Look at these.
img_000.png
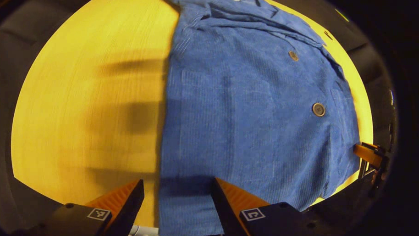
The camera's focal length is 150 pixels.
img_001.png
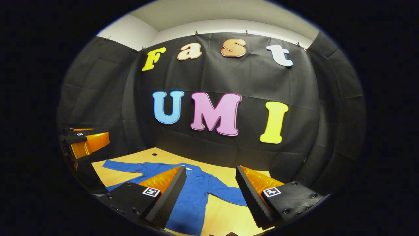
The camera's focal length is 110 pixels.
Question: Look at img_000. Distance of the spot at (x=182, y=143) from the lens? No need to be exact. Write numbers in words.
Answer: Thirteen centimetres

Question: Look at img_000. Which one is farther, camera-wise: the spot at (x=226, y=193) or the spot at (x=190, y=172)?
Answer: The spot at (x=190, y=172)

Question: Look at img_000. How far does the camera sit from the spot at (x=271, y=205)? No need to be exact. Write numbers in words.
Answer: Eight centimetres

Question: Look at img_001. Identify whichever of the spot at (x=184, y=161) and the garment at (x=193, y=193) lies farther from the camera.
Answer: The spot at (x=184, y=161)

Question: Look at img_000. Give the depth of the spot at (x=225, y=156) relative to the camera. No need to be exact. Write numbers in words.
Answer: Thirteen centimetres

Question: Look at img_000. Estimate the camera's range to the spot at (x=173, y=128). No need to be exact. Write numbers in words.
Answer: Thirteen centimetres

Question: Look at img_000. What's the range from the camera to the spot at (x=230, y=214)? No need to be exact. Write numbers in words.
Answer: Eight centimetres

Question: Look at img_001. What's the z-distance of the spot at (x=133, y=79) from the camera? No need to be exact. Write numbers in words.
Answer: Eighty-seven centimetres

